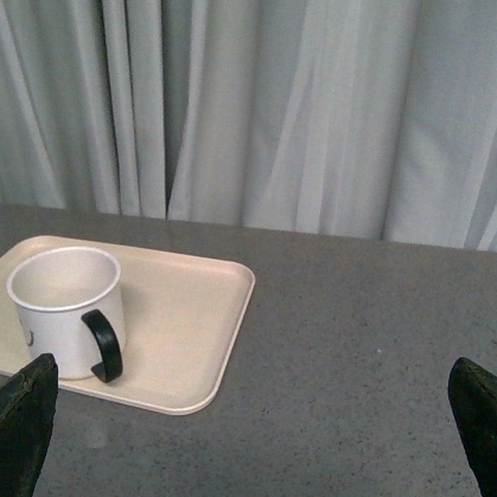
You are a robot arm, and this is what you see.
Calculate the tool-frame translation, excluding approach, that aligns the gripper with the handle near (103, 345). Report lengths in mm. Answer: The gripper should go 95 mm to the left and 169 mm down.
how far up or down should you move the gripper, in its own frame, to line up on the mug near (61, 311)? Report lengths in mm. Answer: In the gripper's frame, the vertical correction needed to align with the mug near (61, 311) is 150 mm down.
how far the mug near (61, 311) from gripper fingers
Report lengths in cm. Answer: Approximately 30.4 cm.
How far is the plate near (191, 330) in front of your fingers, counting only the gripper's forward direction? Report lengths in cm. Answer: Approx. 30.4 cm.
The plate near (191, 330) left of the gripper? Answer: Yes
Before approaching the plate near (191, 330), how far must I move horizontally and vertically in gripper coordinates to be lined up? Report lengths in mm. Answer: The sideways and vertical offset from the gripper's axis to the plate near (191, 330) is 33 mm to the left and 227 mm down.
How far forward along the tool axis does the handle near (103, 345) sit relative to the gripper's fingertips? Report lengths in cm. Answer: 21.0 cm more.
